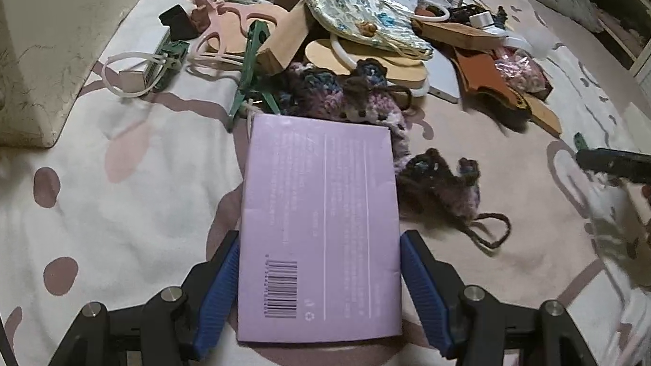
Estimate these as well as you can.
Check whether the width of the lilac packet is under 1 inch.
No
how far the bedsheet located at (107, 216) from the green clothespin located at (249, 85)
4 inches
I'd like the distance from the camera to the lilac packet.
4 inches
